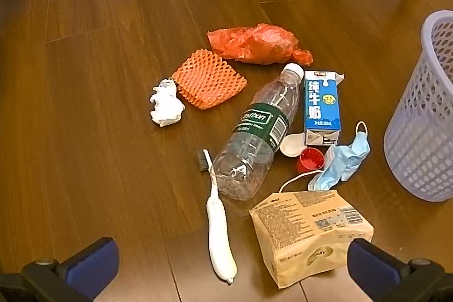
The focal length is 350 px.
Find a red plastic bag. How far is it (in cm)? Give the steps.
Pixel: (257, 43)
Opposite edges: (209, 44), (298, 44)
Apparent span = 298 - 209 = 89 px
True span ≈ 14.2 cm
Depth = focal length · true span / apparent span = 350 · 14.2 / 89 = 55.8 cm
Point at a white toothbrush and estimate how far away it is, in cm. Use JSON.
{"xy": [220, 225], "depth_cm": 41.2}
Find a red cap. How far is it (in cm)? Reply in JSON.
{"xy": [311, 159], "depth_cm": 47.6}
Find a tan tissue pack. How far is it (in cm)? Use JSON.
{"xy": [311, 234], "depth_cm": 34.2}
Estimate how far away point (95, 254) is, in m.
0.109
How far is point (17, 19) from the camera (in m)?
0.582
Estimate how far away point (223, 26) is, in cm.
60.3
